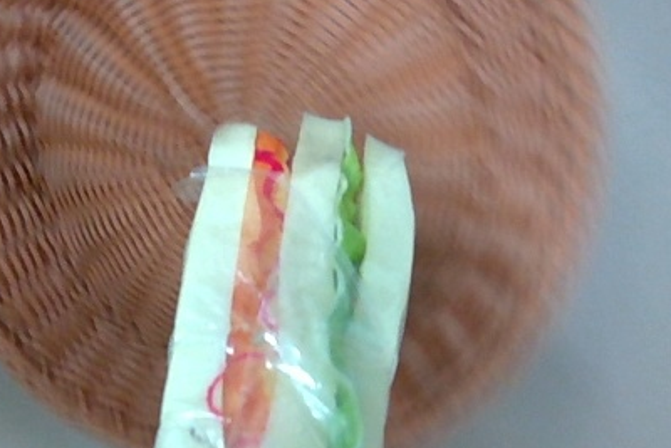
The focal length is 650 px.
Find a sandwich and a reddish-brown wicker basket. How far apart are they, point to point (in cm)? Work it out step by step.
Sandwich: at (284, 400), depth: about 10.9 cm
Reddish-brown wicker basket: at (39, 116), depth: about 31.0 cm
Gap across the image: about 16.9 cm
Depth gap = 31.0 - 10.9 = 20.1 cm
Total distance = sqrt(gap across the image^2 + depth gap^2) = sqrt(16.9^2 + 20.1^2) = 26.3 cm
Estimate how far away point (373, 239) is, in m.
0.127
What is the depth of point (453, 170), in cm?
28.5
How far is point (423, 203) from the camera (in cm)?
29.3
